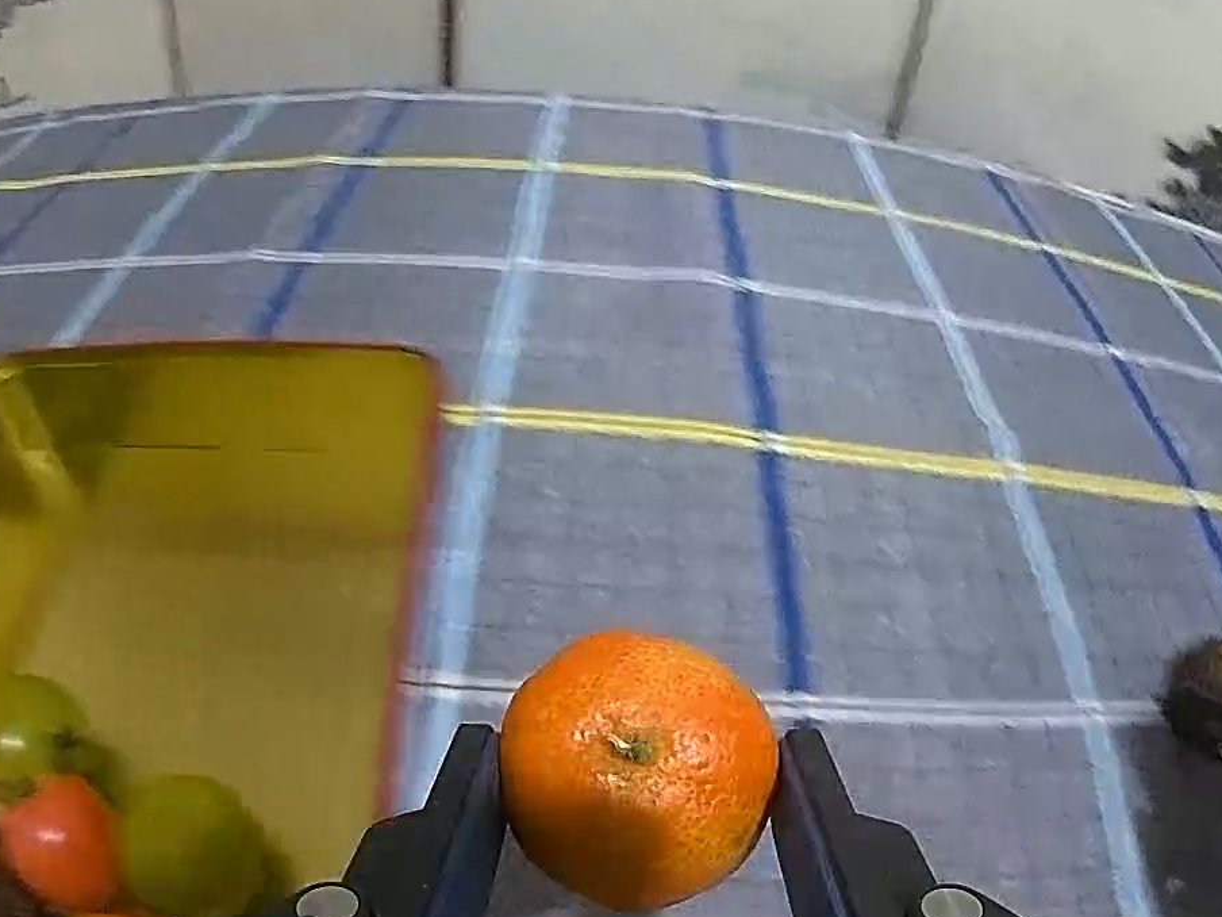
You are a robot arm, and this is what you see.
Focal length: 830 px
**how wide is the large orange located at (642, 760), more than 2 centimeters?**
yep

